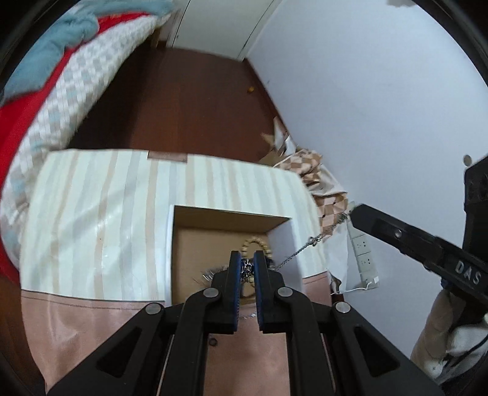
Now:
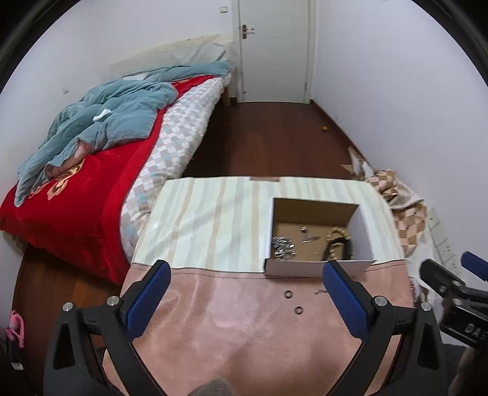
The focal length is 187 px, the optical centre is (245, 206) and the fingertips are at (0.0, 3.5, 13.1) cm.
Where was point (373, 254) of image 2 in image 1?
[300, 279]
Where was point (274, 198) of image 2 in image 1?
[174, 205]
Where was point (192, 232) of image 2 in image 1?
[73, 243]
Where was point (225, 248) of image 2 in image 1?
[114, 269]
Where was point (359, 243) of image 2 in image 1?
[282, 262]
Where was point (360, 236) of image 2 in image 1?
[286, 256]
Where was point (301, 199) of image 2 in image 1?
[214, 209]
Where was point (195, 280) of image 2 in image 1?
[89, 314]
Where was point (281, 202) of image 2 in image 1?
[185, 209]
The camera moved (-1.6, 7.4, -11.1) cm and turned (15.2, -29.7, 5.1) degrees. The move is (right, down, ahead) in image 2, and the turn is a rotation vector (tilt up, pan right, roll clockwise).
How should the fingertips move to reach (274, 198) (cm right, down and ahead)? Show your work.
Same point in image 1: (174, 205)
Lens distortion: small
Without the rotation = (174, 205) rotated by (-15.2, 29.7, -5.1) degrees = (277, 257)
Shift in y = 257 - 198 = 59 px
Pixels from centre = 257 - 206 = 51 px
Depth = (focal length * move down - pixels from centre * move ahead) / shift = (187 * 7.4 - 51 * (-11.1)) / 59 = (1383.8 - (-566.1)) / 59 = 1949.9 / 59 = 33.0 cm
Right of the camera = (x - centre x) * depth / focal length = (274 - 245) * 33.0 / 187 = 5.1 cm
Down from the camera = (y - centre y) * depth / focal length = (198 - 206) * 33.0 / 187 = -1.4 cm
Offset = (right, down, depth) - fingertips = (5.1, -1.4, 33.0) - (0.0, 3.5, 13.1) = (5.1, -4.9, 19.9) cm
If I closed now, would that point be between the fingertips? no
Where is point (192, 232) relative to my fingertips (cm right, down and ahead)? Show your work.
Same point in image 1: (73, 243)
Lens distortion: too large to triangulate
Estimated depth ≈ 35.8 cm
Right of the camera ≈ -10.6 cm
Down from the camera ≈ 5.2 cm
Offset = (right, down, depth) - fingertips = (-10.6, 5.2, 35.8) - (0.0, 3.5, 13.1) = (-10.6, 1.7, 22.7) cm
If I closed now, would that point be between the fingertips? no
